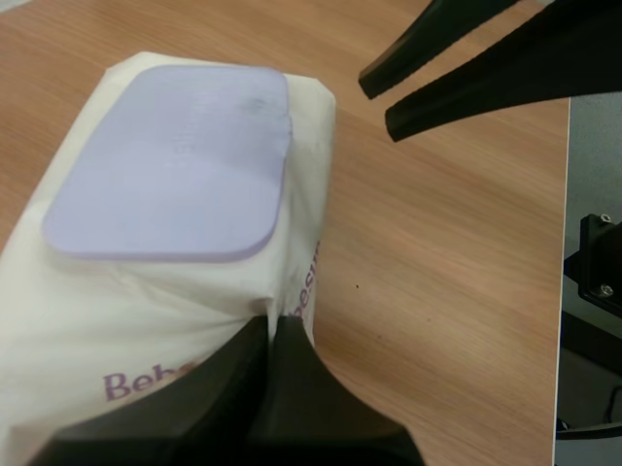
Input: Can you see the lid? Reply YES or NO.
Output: YES
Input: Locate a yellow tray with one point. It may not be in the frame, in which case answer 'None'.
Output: None
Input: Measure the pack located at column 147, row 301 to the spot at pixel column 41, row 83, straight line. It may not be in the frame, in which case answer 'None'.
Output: 230 millimeters
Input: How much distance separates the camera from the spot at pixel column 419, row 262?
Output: 235 millimeters
